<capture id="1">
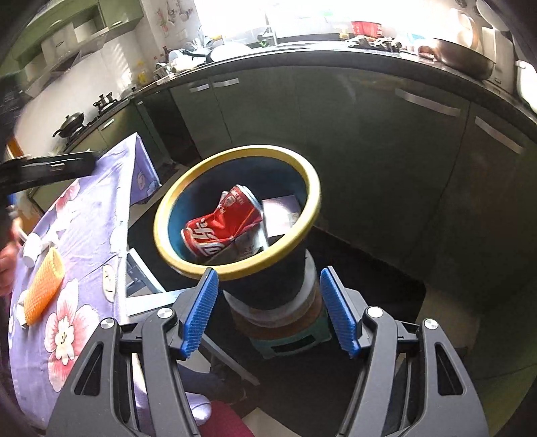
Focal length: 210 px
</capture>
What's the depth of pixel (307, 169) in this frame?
~264 mm.
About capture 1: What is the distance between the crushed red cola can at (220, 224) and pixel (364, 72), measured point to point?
~417 mm.
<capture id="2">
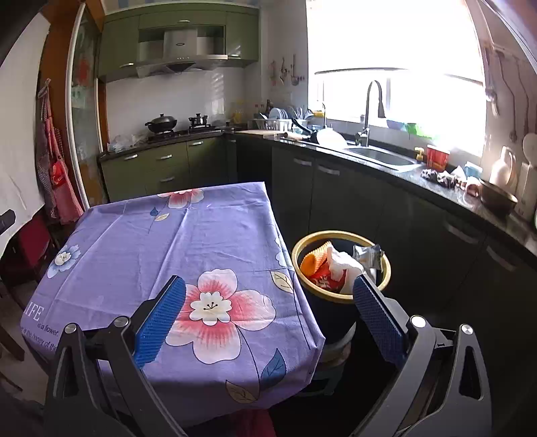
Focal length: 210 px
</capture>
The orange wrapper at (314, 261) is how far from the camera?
~410 mm.
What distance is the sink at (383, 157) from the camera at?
~979 mm.
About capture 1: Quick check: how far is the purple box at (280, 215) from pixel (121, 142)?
~430 mm.
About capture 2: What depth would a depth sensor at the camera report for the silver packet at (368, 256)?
~424 mm.
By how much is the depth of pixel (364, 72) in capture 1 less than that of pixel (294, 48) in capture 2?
1112 mm.
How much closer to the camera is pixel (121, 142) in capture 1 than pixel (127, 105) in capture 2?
1241 mm.
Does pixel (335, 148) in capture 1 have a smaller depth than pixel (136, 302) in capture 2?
No.
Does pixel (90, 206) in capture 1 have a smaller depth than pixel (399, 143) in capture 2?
Yes.
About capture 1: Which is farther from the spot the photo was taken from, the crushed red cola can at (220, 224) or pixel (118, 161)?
Pixel (118, 161).
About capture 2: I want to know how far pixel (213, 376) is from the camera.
~184 mm.
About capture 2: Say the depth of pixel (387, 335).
~69 mm.
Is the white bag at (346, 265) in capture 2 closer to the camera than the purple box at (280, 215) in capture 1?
No.
